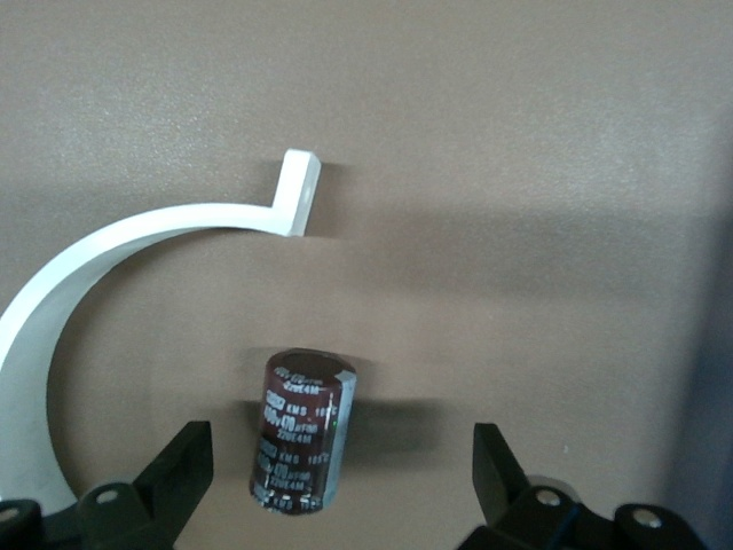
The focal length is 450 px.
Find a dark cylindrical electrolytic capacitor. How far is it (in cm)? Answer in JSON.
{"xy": [309, 383], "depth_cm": 13.4}
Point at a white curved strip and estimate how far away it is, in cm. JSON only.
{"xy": [34, 320], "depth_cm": 13.5}
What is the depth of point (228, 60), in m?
0.143
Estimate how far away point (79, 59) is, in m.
0.143
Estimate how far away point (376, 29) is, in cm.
14.1
